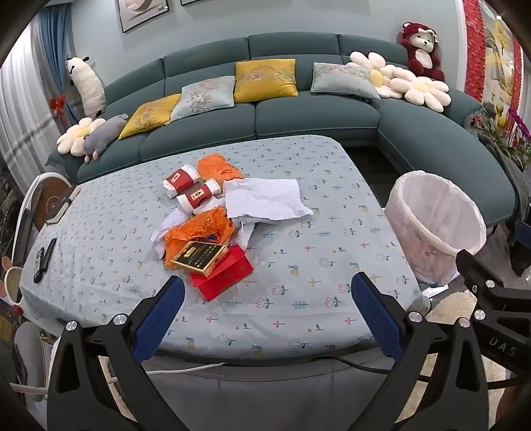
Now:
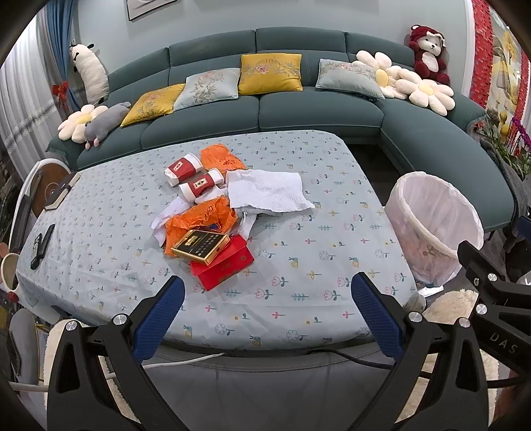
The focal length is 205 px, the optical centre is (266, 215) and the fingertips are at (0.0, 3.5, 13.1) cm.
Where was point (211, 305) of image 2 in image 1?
[212, 316]
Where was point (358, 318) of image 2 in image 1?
[360, 324]
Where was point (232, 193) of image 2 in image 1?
[230, 203]
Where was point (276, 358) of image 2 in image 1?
[279, 367]
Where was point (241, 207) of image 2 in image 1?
[239, 217]
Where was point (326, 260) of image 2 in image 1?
[326, 266]
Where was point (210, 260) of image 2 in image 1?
[209, 271]
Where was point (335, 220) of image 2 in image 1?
[334, 226]
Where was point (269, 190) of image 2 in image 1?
[267, 199]
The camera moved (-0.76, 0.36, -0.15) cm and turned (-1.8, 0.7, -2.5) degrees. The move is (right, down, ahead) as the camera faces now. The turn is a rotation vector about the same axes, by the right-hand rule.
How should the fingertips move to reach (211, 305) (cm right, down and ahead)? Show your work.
Same point in image 1: (212, 316)
Lens distortion: too large to triangulate
Estimated depth ≈ 27.0 cm
Right of the camera ≈ -8.0 cm
Down from the camera ≈ 13.2 cm
From the fingertips = (right, down, depth) − fingertips = (-8.0, 13.2, 27.0) − (0.0, 3.5, 13.1) = (-8.0, 9.7, 13.9) cm
Between the fingers? no
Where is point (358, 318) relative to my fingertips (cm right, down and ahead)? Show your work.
Same point in image 1: (360, 324)
Lens distortion: too large to triangulate
Estimated depth ≈ 23.7 cm
Right of the camera ≈ 12.8 cm
Down from the camera ≈ 14.4 cm
From the fingertips = (right, down, depth) − fingertips = (12.8, 14.4, 23.7) − (0.0, 3.5, 13.1) = (12.8, 10.9, 10.6) cm
Between the fingers? no
